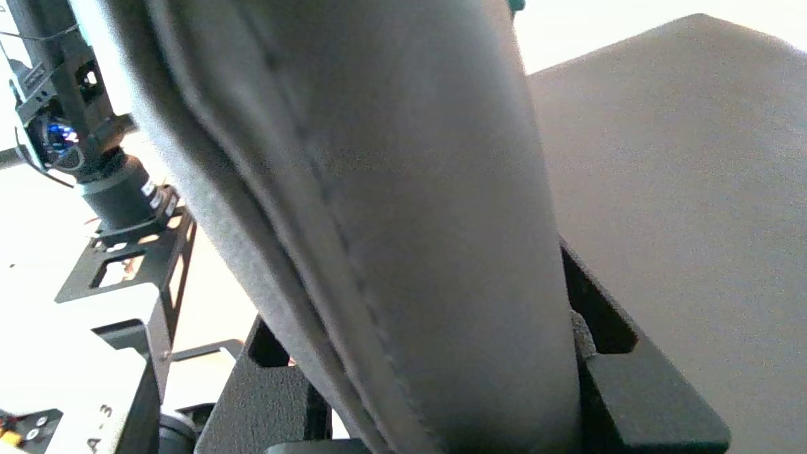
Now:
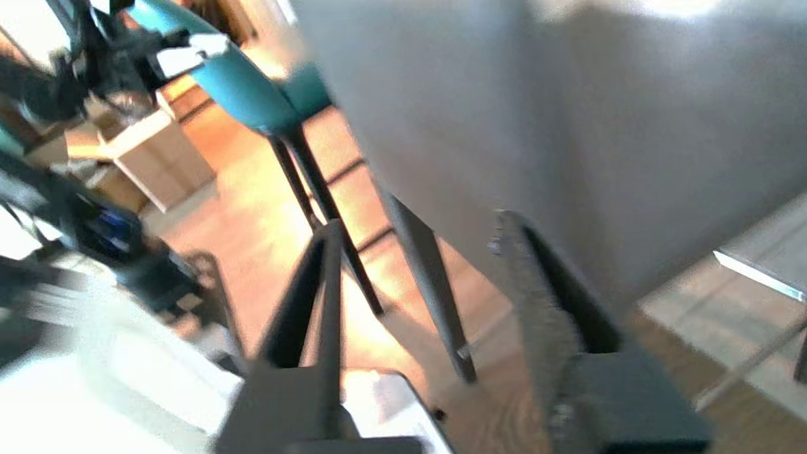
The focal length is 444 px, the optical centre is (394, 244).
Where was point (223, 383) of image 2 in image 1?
[87, 359]
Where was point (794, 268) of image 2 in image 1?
out of view
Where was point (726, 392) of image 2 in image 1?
out of view
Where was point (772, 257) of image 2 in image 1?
out of view
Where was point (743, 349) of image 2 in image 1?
out of view
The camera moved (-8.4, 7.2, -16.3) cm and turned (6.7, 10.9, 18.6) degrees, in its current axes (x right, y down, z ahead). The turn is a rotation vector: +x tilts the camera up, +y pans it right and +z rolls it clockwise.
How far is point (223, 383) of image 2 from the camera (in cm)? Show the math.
Match in image 1: (87, 359)
Lens distortion: small
Corrected for the turn = (87, 359) rotated by (-6.7, -10.9, -18.6) degrees = (-2, 571)
Parallax in x = -2 - 223 = -225 px
Pixels from centre = -2 - 394 = -396 px
Depth = (focal length · move right - pixels from centre · move ahead) / parallax = (444 · (-8.4) - (-396) · (-16.3)) / (-225) = (-3729.6 - 6454.8) / (-225) = -10184.4 / (-225) = 45.3 cm
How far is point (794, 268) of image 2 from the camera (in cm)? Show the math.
Match in image 1: out of view, so can't triangulate
Estimated depth ≈ 86.5 cm
